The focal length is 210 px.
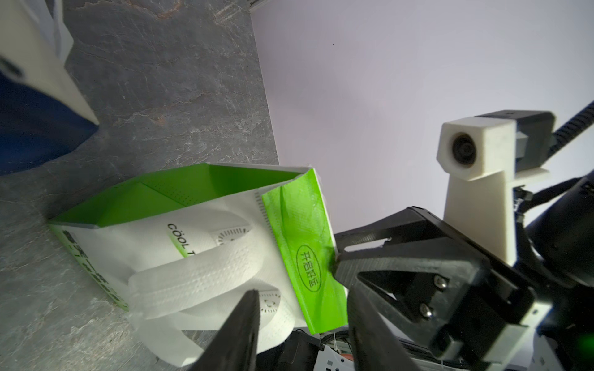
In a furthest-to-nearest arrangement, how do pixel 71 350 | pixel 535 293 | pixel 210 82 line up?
1. pixel 210 82
2. pixel 71 350
3. pixel 535 293

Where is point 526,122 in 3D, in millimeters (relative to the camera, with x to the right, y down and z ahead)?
(104, -26, 95)

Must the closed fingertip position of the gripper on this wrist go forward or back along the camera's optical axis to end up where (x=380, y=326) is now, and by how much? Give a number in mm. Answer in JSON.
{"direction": "back", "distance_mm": 23}

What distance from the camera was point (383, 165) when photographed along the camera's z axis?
1.807ft

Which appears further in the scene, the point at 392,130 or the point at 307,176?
the point at 392,130

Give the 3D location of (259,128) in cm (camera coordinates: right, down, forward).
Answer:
(-10.1, -12.9, 52.9)

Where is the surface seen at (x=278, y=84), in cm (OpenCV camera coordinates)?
(-6.1, -26.7, 60.3)

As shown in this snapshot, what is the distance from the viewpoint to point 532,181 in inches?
4.07

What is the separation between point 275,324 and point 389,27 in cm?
58.3

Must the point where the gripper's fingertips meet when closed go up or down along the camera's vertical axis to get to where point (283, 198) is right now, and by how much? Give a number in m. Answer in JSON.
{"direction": "up", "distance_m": 0.041}

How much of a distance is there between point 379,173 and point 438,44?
0.29 metres

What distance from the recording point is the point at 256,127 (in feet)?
1.69

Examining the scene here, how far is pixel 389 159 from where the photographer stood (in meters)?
0.54

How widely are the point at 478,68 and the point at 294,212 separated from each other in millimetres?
543

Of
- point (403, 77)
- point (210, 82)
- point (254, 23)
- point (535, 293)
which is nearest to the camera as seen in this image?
point (535, 293)

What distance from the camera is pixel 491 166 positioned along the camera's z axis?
4.07 inches

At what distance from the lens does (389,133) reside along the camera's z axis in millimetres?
527

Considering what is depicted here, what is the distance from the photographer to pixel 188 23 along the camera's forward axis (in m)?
0.37

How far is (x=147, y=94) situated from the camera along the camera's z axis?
29.7 cm

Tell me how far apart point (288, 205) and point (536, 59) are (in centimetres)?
58.6

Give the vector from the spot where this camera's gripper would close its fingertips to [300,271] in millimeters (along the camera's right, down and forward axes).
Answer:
(1, 3, 37)

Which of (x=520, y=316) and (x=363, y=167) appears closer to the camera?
(x=520, y=316)

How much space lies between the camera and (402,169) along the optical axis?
53.6 centimetres

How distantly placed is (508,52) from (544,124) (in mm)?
492

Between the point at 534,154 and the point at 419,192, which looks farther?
the point at 419,192

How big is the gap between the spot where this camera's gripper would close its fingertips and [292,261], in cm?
3.7

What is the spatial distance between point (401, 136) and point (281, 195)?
1.603 ft
